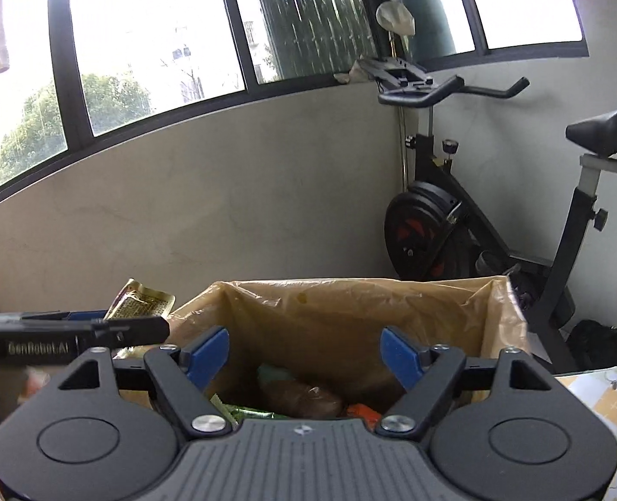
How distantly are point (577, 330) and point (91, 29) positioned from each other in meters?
2.18

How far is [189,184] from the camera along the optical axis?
1.08 m

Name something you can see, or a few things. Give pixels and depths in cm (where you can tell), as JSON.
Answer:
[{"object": "patterned yellow cloth", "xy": [608, 402]}, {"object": "gold packet", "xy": [141, 305]}, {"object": "bread packet", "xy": [301, 398], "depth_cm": 29.8}]

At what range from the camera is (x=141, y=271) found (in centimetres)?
107.8

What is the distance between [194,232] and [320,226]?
0.51 metres

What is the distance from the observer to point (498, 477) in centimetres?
3.7

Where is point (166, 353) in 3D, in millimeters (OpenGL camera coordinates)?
(-43, -31, -87)

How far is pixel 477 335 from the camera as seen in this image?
220 mm

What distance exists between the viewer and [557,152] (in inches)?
30.20

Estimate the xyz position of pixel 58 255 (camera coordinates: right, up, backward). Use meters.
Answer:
(-0.914, -0.015, -0.921)

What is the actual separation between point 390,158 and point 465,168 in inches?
14.14

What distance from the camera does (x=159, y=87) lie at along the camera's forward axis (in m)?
1.09

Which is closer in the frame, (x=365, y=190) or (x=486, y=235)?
(x=486, y=235)

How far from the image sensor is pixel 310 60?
1.35m

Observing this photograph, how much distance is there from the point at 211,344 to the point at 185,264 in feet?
3.65

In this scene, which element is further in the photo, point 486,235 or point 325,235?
point 325,235

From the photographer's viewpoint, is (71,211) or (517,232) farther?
(517,232)

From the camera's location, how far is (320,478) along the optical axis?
42mm
